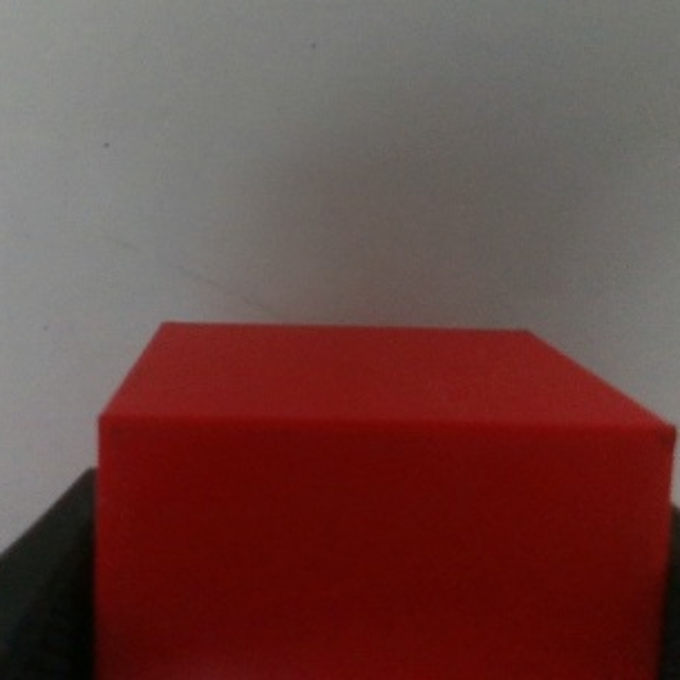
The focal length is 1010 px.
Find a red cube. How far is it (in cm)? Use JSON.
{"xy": [383, 488], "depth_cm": 9.3}
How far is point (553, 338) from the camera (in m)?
0.163
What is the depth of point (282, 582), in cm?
9.4
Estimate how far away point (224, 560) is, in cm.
9.4
